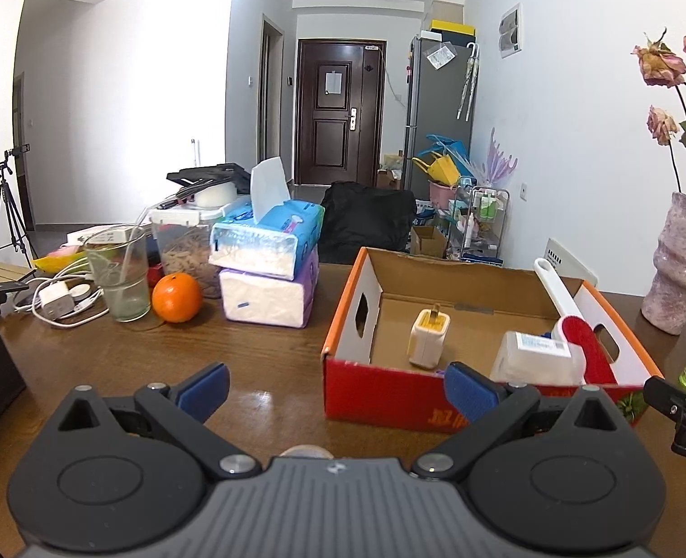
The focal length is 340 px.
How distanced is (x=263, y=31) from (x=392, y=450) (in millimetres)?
3625

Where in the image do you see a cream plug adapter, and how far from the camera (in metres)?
[428, 338], 0.306 metres

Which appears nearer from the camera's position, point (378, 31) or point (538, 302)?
point (538, 302)

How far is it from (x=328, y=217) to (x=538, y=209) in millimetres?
1059

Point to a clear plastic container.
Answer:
(532, 358)

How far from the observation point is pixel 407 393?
0.773 feet

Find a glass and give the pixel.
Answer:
(120, 274)

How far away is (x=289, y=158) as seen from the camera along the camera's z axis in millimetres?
4225

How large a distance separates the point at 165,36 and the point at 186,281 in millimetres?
2770

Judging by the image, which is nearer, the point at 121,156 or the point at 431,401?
the point at 431,401

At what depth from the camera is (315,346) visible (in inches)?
14.06

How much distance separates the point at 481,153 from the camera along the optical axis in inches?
90.89

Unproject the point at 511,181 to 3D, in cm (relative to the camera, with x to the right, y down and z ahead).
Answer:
(100.0, -58.0, 177.2)

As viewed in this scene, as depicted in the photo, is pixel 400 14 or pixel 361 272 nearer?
pixel 361 272

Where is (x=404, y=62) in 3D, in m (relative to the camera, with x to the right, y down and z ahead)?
(0.800, -2.809, 3.694)

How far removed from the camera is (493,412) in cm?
7.8

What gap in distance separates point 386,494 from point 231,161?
2.846m

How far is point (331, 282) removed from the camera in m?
0.491

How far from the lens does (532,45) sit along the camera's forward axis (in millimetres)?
1299

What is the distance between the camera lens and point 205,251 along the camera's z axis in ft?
1.300

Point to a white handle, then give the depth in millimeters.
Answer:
[558, 290], 353 millimeters

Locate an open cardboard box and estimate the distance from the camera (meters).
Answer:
(430, 399), 0.235 meters
